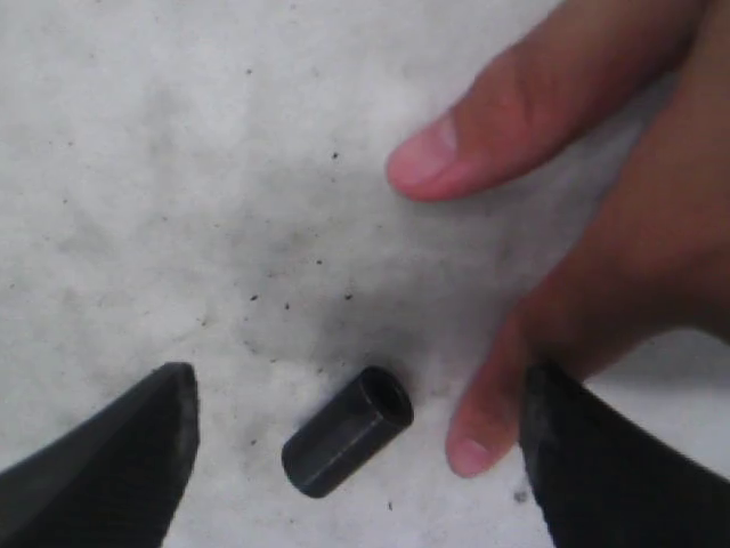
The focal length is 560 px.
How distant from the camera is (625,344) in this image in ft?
0.36

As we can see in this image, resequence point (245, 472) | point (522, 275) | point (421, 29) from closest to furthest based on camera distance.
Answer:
1. point (421, 29)
2. point (522, 275)
3. point (245, 472)

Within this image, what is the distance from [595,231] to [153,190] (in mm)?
98

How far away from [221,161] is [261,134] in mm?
12

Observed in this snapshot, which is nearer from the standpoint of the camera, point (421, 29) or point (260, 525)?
point (421, 29)

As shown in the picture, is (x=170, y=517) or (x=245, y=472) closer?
(x=170, y=517)

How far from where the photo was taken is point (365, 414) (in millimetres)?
138

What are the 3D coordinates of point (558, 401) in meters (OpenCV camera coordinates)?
(0.035, 0.028, 0.101)

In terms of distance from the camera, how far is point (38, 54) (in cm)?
12.0

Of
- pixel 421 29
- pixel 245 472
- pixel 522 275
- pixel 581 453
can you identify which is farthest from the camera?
pixel 245 472

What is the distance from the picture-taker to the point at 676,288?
9.6cm

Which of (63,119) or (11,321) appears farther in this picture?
(11,321)

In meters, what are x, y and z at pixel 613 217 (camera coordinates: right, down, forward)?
(0.045, -0.006, 0.103)

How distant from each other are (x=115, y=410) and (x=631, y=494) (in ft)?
0.26

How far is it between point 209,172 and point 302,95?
0.03 m

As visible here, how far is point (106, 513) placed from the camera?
7.8 cm

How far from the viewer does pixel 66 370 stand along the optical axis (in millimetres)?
154

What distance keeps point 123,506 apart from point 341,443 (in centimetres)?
6.6

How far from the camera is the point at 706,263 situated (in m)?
0.09

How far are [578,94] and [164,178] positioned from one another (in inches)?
3.57

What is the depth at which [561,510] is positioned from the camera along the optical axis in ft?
0.33

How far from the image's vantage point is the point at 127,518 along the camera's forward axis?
0.278 ft

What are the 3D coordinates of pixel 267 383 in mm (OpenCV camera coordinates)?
(-27, 37, 153)
